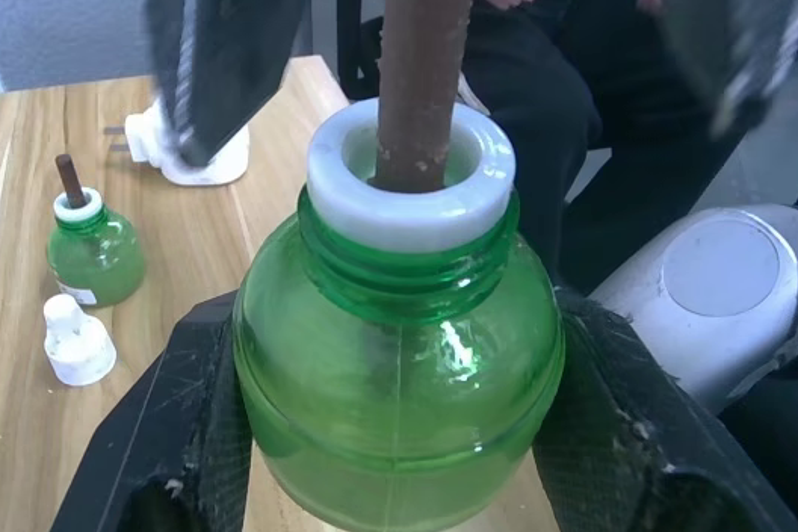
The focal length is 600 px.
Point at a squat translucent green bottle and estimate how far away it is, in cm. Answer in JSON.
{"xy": [398, 371], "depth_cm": 6.3}
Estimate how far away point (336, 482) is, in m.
0.071
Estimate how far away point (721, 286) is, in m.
0.299
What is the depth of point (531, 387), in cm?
6.8
